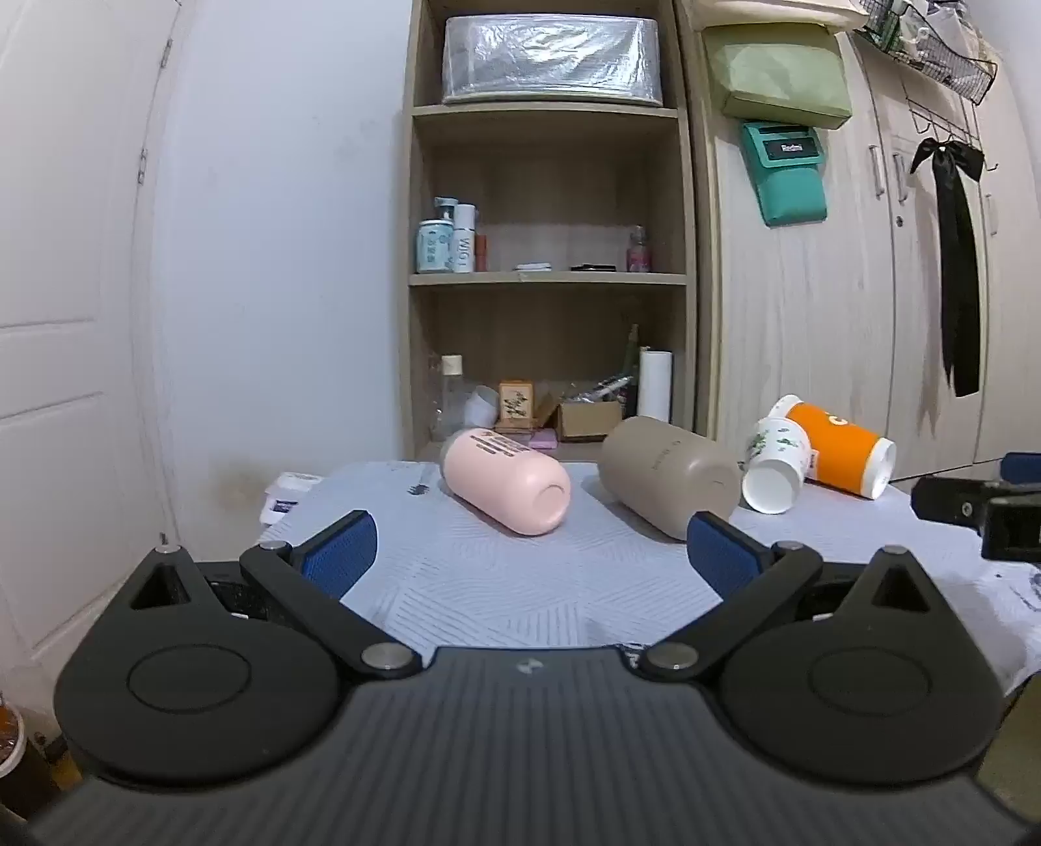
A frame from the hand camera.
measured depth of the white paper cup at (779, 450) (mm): 375
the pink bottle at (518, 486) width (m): 0.057
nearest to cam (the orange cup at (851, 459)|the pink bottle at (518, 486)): pink bottle
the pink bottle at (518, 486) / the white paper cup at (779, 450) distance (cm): 22.5
